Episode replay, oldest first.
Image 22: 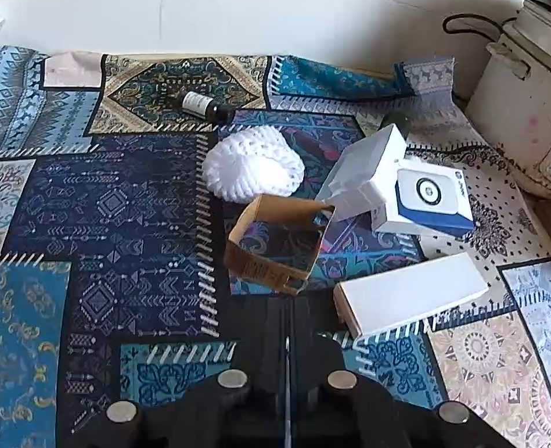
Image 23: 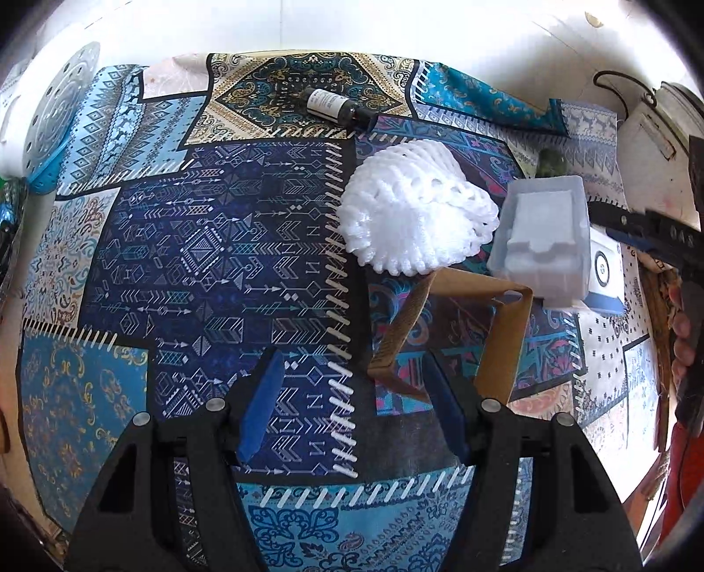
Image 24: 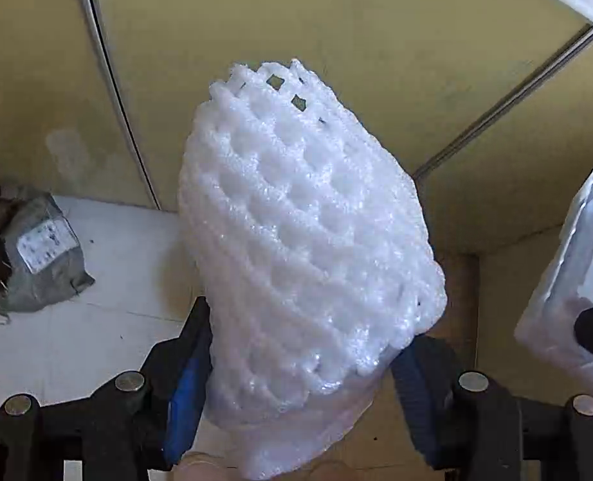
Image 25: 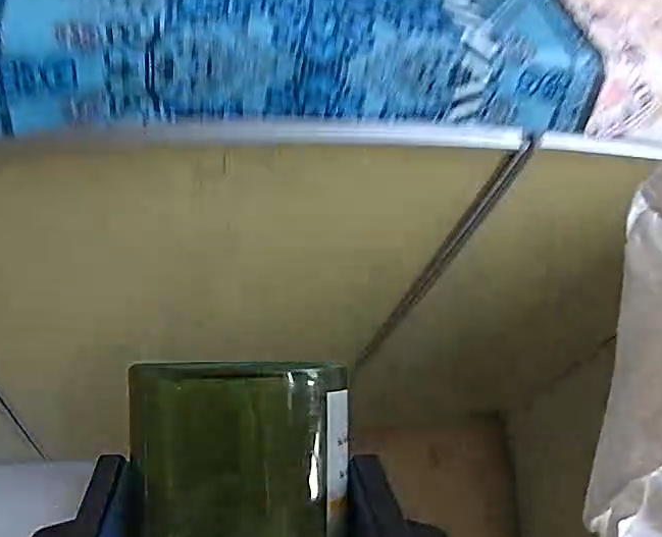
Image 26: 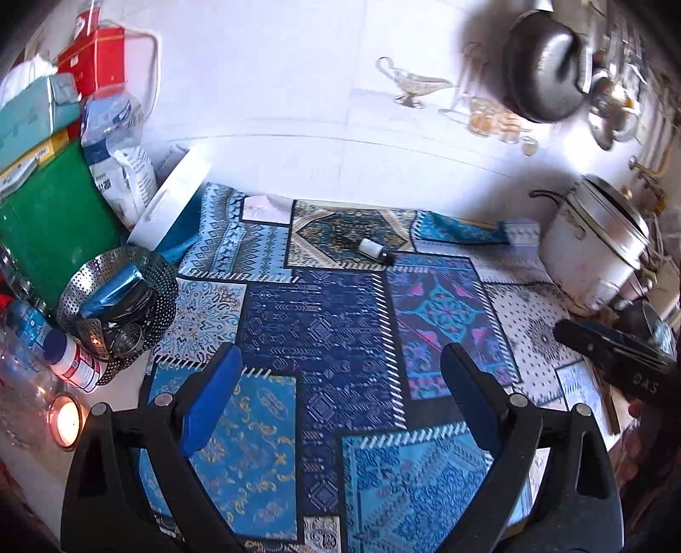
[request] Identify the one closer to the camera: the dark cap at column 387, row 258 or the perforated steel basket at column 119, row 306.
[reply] The perforated steel basket.
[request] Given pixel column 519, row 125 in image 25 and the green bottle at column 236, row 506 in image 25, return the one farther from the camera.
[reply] Pixel column 519, row 125 in image 25.
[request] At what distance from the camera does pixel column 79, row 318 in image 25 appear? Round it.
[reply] 40 cm.
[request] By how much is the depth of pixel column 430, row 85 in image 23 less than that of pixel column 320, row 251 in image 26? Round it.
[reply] 18 cm.
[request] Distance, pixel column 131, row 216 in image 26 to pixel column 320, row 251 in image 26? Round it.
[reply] 30 cm.
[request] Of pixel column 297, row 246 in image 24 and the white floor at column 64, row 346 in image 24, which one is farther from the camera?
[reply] The white floor at column 64, row 346 in image 24.
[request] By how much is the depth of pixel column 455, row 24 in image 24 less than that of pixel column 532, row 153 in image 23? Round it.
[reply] 5 cm.
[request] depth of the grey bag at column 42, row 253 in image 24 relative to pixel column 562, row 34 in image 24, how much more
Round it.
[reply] 40 cm.
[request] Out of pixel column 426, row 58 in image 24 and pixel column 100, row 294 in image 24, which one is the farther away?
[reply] Pixel column 100, row 294 in image 24.
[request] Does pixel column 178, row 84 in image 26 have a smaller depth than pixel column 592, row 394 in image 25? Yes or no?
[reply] Yes.
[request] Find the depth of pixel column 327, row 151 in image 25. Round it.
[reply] 30 cm.
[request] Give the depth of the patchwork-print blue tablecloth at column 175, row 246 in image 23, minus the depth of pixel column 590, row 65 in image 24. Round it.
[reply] -6 cm.
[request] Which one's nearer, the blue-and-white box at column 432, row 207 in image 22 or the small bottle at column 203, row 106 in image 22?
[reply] The blue-and-white box.
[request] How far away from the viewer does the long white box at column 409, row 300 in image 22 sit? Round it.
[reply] 28 cm.
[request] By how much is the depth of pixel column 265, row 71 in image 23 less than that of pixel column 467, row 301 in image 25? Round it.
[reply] 30 cm.
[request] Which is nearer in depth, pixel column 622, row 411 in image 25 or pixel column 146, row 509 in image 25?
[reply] Pixel column 146, row 509 in image 25.
